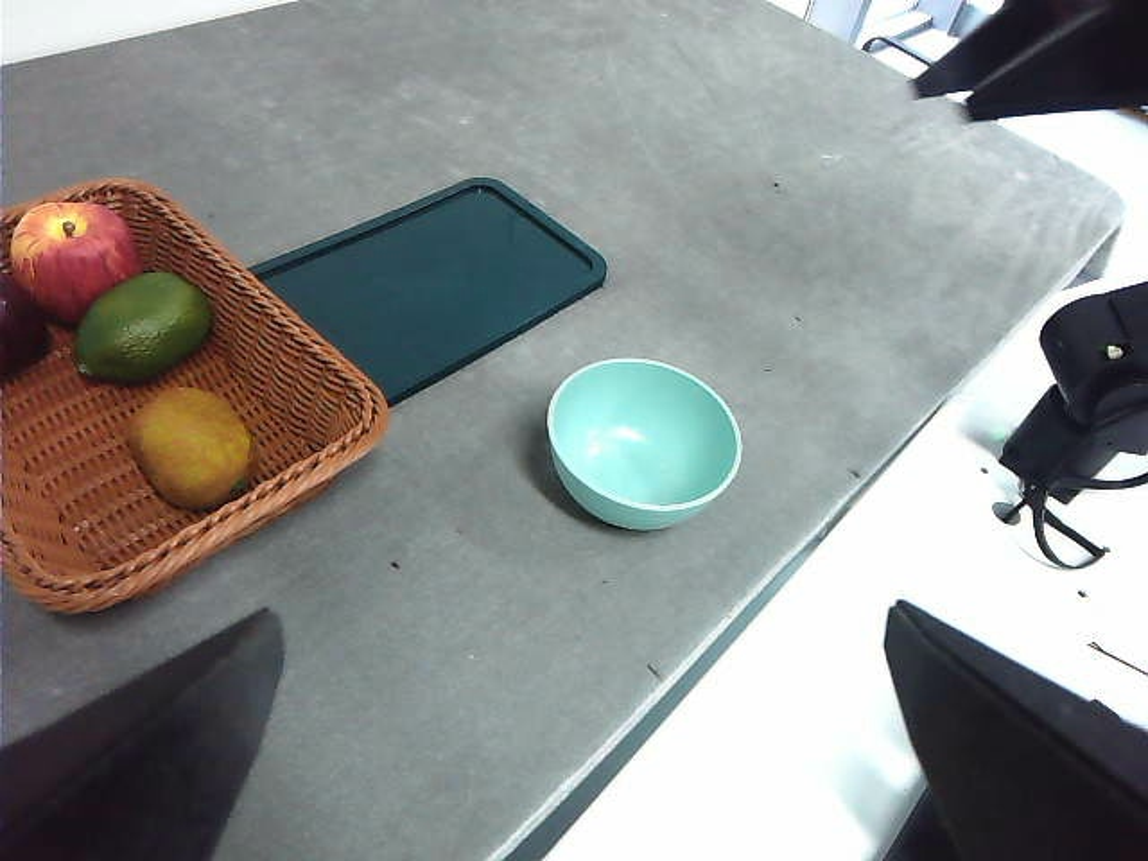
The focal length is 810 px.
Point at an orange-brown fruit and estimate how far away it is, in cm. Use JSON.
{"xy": [191, 447], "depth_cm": 43.0}
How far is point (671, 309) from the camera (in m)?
0.658
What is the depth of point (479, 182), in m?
0.718
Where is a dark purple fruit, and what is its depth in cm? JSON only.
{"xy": [20, 323], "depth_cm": 47.8}
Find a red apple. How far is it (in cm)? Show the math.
Location: (72, 257)
Edge pixels: (24, 290), (118, 215)
Size in pixels = √((118 − 24)² + (290 − 215)²) = 120 px
True size ≈ 6.9 cm
Distance = focal length × true size / size in pixels = 810 × 6.9 / 120 = 46.6 cm
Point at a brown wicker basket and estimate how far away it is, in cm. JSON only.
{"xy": [271, 384], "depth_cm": 50.3}
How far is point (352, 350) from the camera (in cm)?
56.7
